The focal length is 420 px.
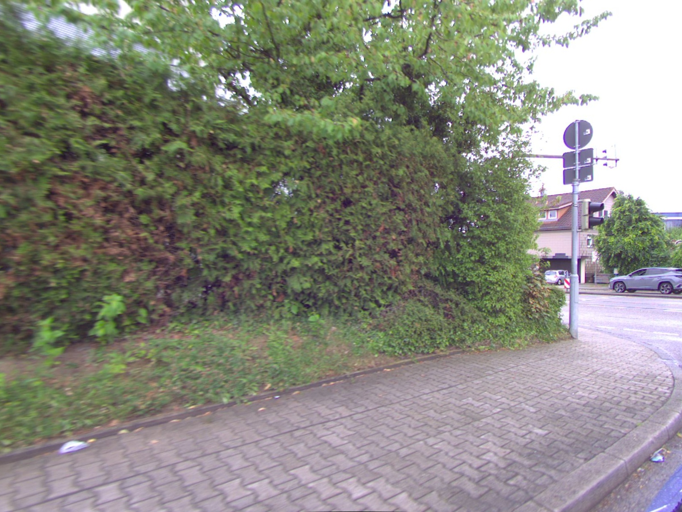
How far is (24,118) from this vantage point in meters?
3.33

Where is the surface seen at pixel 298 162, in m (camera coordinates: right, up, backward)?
(-0.47, 1.00, -4.72)

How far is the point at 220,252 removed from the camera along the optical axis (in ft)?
14.7

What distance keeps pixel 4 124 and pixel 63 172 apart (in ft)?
1.57

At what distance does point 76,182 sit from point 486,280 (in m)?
5.48

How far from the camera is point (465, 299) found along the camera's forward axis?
7.09 meters

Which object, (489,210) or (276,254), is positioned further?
(489,210)

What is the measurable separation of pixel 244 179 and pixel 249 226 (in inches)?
18.6

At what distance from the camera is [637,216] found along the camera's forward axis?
33.2m

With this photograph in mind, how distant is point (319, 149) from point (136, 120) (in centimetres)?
186

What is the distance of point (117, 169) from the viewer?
3.72 meters

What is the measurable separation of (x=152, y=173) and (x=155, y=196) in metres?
0.49

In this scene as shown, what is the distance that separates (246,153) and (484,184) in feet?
12.8

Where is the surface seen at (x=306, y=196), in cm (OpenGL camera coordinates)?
(-38, 65, -481)

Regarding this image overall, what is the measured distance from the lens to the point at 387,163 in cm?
519

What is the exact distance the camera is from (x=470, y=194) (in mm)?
6831

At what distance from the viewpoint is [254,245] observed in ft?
15.2

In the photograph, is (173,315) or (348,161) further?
(348,161)

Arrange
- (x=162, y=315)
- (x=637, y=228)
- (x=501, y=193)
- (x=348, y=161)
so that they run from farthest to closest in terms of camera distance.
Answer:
(x=637, y=228) → (x=501, y=193) → (x=348, y=161) → (x=162, y=315)

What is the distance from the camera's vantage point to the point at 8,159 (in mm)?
3207

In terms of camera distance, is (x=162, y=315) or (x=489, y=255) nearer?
(x=162, y=315)

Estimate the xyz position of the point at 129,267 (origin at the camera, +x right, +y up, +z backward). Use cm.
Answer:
(-189, -10, -389)

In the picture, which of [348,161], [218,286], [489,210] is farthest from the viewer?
[489,210]
